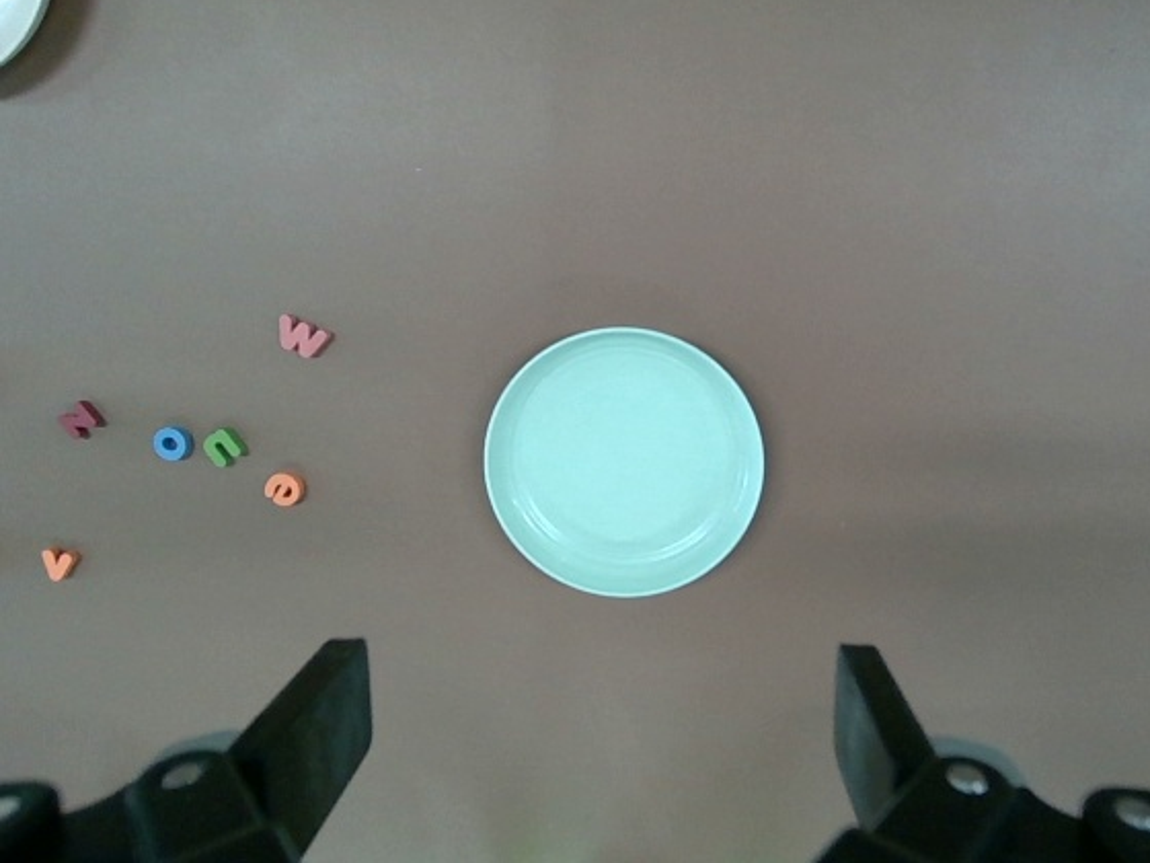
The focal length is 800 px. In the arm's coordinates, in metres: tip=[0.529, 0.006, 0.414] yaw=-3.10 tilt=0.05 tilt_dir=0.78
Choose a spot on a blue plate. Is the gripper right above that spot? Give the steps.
Blue plate: pixel (623, 446)
Where the gripper would land: (662, 371)
Error right in the image ≈ -0.029 m
Error up in the image ≈ -0.056 m
Image right, in the arm's axes = (cos(yaw), sin(yaw)) = (cos(-3.10), sin(-3.10)) = (-0.999, -0.042)
Image up, in the arm's axes = (-sin(yaw), cos(yaw)) = (0.042, -0.999)
Move = error right * image right + error up * image up = -0.029 * (-0.999, -0.042) + (-0.056) * (0.042, -0.999) = (0.027, 0.057) m
New position = tip + move = (0.529, 0.006) + (0.027, 0.057) = (0.556, 0.063) m
Length of the move = sqrt(0.027^2 + 0.057^2) = 0.063 m
Lined up (within 0.02 m)? 0.063 >= 0.02, so no
